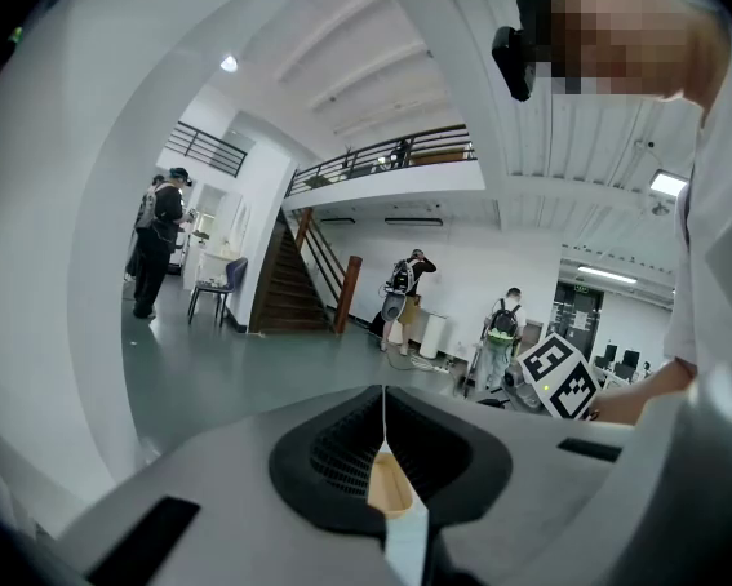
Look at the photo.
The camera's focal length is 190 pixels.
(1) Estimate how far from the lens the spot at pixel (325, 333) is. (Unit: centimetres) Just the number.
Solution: 296.8
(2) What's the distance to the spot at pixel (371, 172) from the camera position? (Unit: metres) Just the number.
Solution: 3.620
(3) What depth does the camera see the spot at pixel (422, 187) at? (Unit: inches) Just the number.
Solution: 97.4
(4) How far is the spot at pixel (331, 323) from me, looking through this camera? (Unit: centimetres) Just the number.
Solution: 315.7
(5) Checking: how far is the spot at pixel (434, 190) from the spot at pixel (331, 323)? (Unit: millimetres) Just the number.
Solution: 2531
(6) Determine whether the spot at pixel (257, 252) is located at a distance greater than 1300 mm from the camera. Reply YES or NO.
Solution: YES
